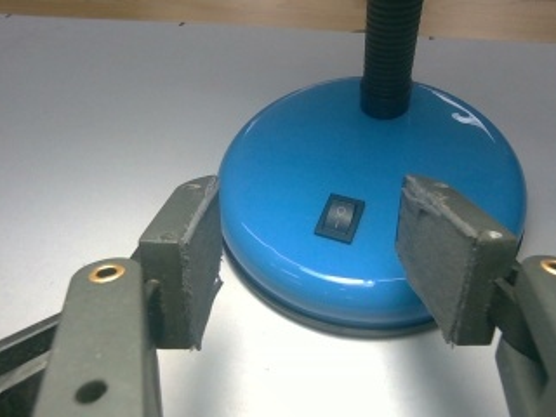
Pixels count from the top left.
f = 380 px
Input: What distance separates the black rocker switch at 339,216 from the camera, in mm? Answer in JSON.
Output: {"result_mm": 153}
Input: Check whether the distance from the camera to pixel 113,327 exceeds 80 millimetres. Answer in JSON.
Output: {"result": false}
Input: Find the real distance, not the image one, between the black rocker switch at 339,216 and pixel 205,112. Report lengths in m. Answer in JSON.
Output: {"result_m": 0.131}
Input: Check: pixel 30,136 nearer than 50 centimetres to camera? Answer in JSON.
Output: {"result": true}
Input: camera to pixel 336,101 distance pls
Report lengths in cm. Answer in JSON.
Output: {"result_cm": 19.8}
